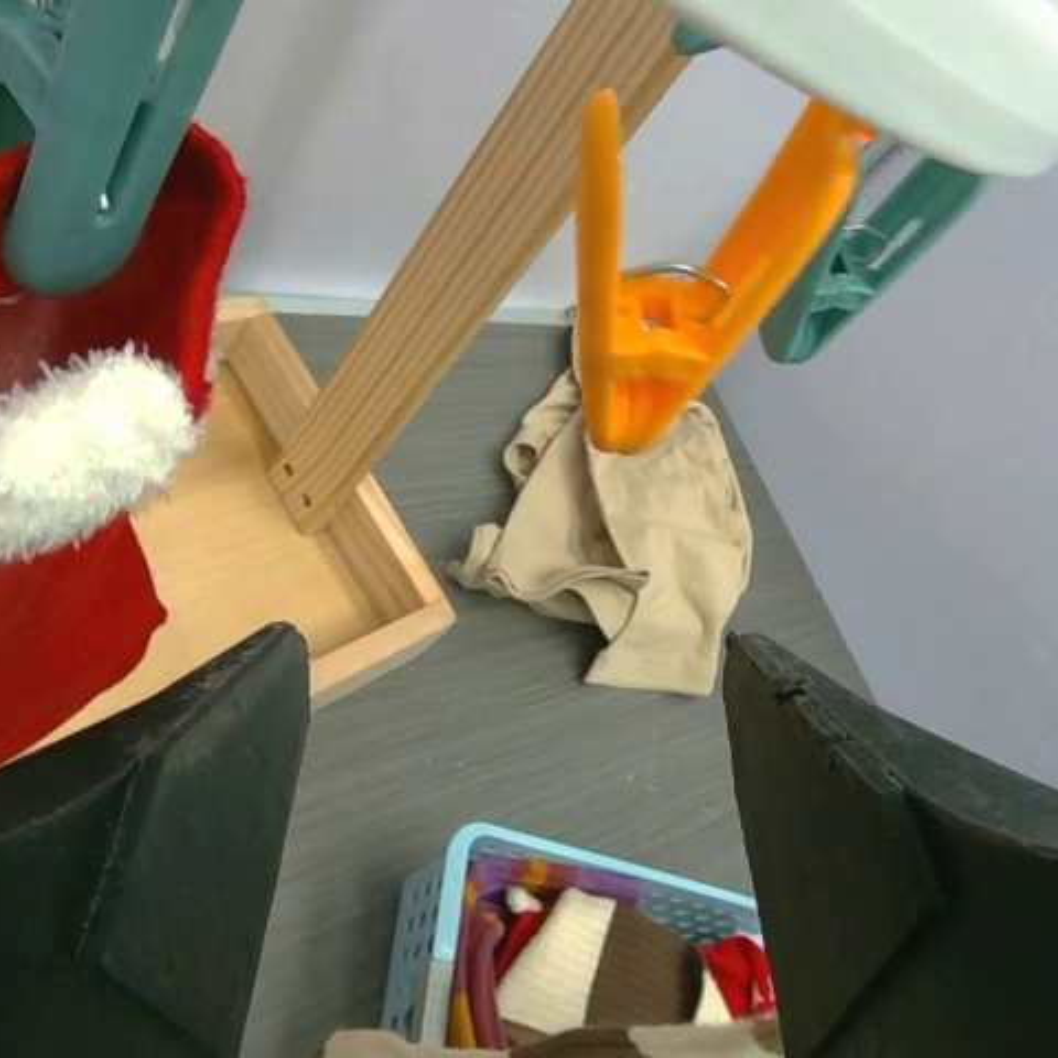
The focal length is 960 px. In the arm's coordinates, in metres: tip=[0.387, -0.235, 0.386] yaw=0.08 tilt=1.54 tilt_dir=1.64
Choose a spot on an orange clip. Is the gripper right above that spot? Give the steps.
Orange clip: pixel (668, 318)
Where the gripper would land: (60, 1032)
Error right in the picture ≈ -0.005 m (as if seen from straight overhead; perspective puts the point's pixel right of the landing spot)
Error up in the picture ≈ 0.027 m
Picture right, in the arm's axes = (cos(yaw), sin(yaw)) = (cos(0.08), sin(0.08)) = (0.997, 0.080)
Picture up, in the arm's axes = (-sin(yaw), cos(yaw)) = (-0.080, 0.997)
Move = error right × picture right + error up × picture up = -0.005 × (0.997, 0.080) + 0.027 × (-0.080, 0.997) = (-0.007, 0.027) m
Target = tip + move = (0.387, -0.235) + (-0.007, 0.027) = (0.380, -0.208) m
Distance to move = √((-0.007)² + 0.027²) = 0.028 m
Lined up (within 0.02 m)? 0.028 ≥ 0.02, so no
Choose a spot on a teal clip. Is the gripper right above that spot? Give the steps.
Teal clip: pixel (91, 67)
Where the gripper would land: (60, 1032)
Error right in the picture ≈ -0.078 m (as if seen from straight overhead; perspective puts the point's pixel right of the landing spot)
Error up in the picture ≈ 0.011 m
Picture right, in the arm's axes = (cos(yaw), sin(yaw)) = (cos(0.08), sin(0.08)) = (0.997, 0.080)
Picture up, in the arm's axes = (-sin(yaw), cos(yaw)) = (-0.080, 0.997)
Move = error right × picture right + error up × picture up = -0.078 × (0.997, 0.080) + 0.011 × (-0.080, 0.997) = (-0.079, 0.005) m
Target = tip + move = (0.387, -0.235) + (-0.079, 0.005) = (0.308, -0.230) m
Distance to move = √((-0.079)² + 0.005²) = 0.079 m
Lined up (within 0.02 m)? 0.079 ≥ 0.02, so no
